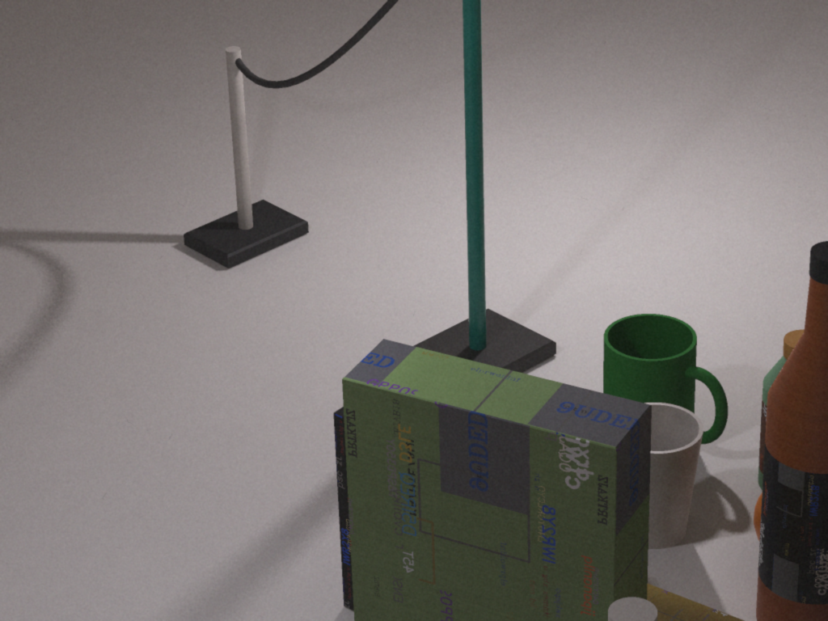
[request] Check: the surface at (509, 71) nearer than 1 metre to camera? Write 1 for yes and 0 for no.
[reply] 0
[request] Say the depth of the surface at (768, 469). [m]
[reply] 1.66
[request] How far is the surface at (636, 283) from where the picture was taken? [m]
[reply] 2.17
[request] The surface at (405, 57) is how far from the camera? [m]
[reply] 2.61
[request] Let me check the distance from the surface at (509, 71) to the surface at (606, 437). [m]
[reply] 1.17
